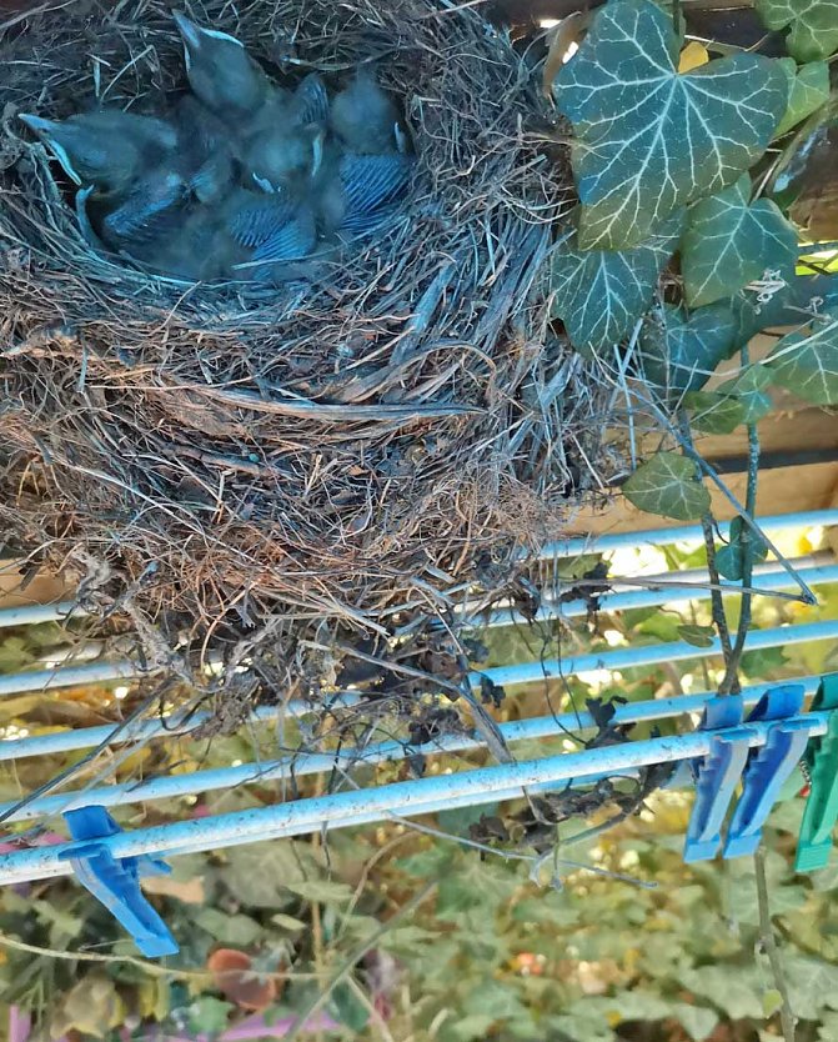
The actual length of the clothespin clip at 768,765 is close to 6.4 centimetres.
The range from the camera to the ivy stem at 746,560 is 55.0 centimetres.
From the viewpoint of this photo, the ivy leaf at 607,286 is 51.0 centimetres away.
